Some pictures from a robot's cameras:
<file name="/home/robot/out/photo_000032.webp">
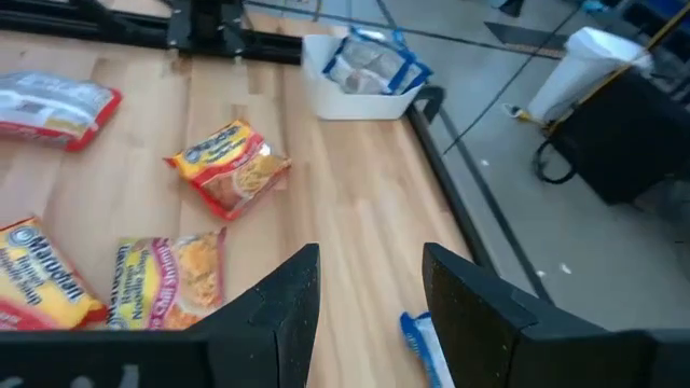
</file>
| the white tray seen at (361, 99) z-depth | 59.1 cm. |
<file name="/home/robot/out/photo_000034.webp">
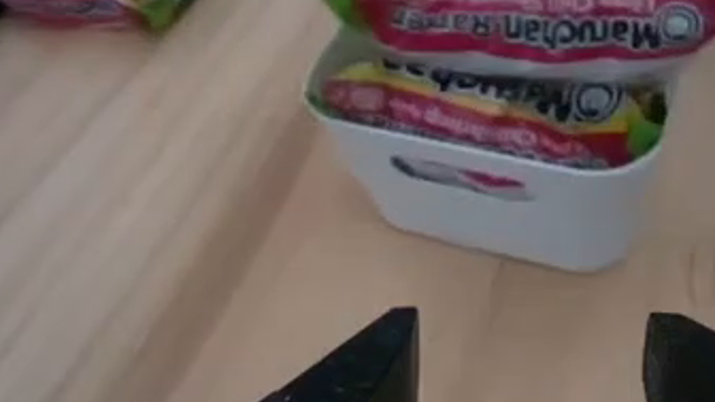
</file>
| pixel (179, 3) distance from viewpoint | 47.6 cm. |
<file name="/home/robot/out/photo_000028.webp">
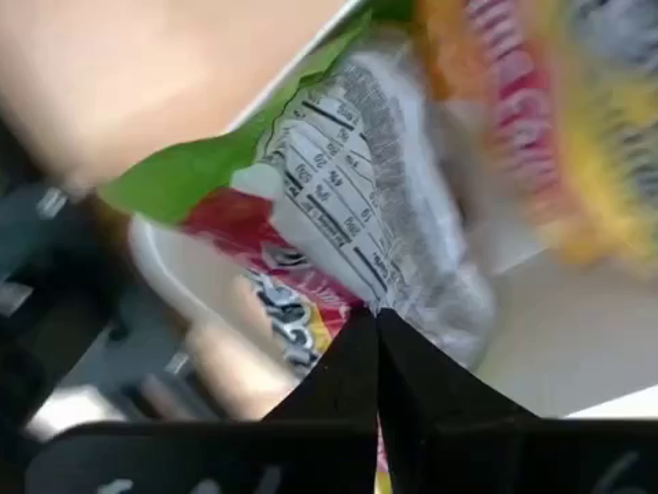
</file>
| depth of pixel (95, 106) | 19.5 cm. |
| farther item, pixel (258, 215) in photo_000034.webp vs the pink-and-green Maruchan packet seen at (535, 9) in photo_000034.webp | Pixel (258, 215) in photo_000034.webp. |
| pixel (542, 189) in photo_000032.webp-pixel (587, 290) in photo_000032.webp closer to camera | Pixel (587, 290) in photo_000032.webp. |
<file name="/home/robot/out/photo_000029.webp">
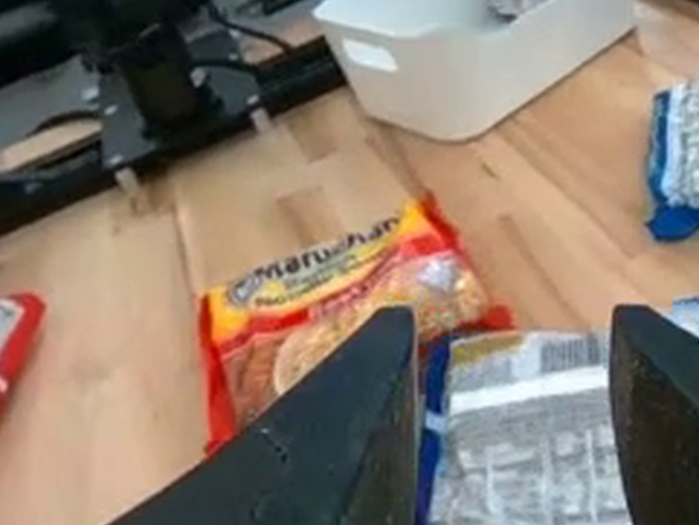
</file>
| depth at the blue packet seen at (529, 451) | 32.5 cm. |
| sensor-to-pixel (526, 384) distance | 34.2 cm. |
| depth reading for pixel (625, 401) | 9.8 cm. |
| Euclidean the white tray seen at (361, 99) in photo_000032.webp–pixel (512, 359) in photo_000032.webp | 56.4 cm. |
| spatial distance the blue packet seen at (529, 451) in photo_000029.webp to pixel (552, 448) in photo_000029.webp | 0.9 cm. |
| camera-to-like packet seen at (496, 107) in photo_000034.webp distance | 23.8 cm. |
